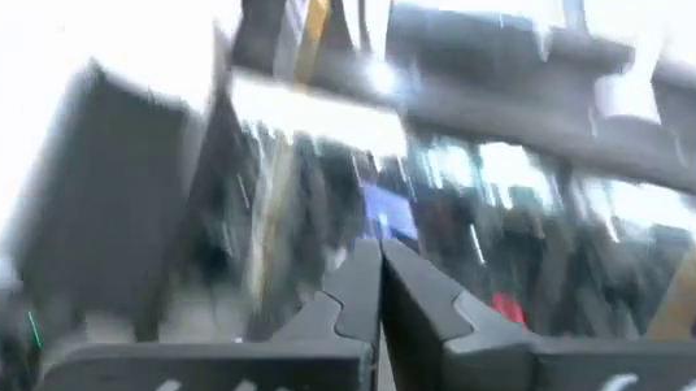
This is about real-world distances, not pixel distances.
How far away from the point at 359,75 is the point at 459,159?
71.5 cm

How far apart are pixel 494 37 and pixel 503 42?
2.21 inches

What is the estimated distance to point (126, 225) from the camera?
1025 millimetres

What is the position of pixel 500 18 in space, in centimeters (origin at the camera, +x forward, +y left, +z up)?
(206.4, -75.5, 87.5)

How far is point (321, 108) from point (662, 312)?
1970 mm

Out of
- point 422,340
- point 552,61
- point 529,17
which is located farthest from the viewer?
point 552,61

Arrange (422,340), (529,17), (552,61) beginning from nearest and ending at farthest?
(422,340) < (529,17) < (552,61)

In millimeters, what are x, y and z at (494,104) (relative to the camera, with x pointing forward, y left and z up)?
(2272, -789, 492)

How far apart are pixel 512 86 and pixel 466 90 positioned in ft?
0.77

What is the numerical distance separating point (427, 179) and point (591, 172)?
855 mm

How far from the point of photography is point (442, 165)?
230.9 centimetres

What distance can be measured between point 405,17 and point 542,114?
0.88 meters

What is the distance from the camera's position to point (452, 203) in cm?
226.9

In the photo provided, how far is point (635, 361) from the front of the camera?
36mm

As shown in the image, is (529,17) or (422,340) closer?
(422,340)

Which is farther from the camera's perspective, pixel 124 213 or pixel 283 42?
pixel 283 42

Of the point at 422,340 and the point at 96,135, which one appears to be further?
the point at 96,135

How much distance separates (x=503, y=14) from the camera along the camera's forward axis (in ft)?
6.70

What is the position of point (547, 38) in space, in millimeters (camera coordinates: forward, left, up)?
(2152, -1028, 812)

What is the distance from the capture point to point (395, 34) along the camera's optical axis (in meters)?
2.17

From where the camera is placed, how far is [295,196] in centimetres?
209.5

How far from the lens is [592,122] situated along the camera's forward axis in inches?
85.59

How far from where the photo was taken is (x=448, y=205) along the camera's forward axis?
2.27 meters
